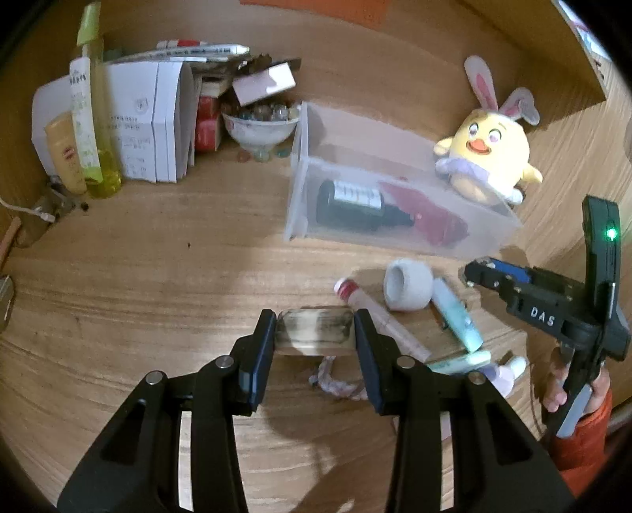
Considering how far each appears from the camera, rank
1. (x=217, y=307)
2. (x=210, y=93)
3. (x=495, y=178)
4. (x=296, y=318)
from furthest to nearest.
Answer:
(x=495, y=178)
(x=210, y=93)
(x=217, y=307)
(x=296, y=318)

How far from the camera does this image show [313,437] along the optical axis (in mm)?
110

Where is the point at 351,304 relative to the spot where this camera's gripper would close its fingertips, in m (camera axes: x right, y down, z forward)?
(0.025, 0.000, 0.036)

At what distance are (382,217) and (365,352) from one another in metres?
0.135

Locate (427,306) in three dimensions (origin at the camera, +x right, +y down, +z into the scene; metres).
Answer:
(0.098, 0.045, 0.194)

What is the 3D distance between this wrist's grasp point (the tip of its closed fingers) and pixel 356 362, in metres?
0.049

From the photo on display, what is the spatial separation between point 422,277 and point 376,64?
1.105 ft

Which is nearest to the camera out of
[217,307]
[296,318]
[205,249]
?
[296,318]

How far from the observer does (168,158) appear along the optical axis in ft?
0.649

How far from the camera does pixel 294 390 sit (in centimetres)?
12.8

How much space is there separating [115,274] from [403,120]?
46.4cm

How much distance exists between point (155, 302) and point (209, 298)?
0.041 meters

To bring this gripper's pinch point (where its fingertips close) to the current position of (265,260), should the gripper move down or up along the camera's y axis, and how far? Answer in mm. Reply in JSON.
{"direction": "up", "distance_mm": 31}

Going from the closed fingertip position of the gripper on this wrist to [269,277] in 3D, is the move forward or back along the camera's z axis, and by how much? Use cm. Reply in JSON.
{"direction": "forward", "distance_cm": 4.8}

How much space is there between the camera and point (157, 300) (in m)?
0.142

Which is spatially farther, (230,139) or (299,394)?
(230,139)

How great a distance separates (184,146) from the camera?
21.4 centimetres

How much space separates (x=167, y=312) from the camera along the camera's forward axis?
0.455 feet

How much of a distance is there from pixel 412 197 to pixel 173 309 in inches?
7.67

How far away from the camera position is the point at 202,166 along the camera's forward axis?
0.254m

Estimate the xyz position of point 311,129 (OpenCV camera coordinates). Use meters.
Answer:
(-0.005, -0.159, 0.278)

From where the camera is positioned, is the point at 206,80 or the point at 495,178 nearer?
the point at 206,80

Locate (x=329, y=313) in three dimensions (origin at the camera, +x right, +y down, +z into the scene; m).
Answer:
(0.007, 0.029, 0.118)

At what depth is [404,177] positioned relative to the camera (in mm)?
337

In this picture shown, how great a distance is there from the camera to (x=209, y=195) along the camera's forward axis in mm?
224

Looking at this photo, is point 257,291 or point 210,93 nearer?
point 257,291

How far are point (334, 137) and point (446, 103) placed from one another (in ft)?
0.850
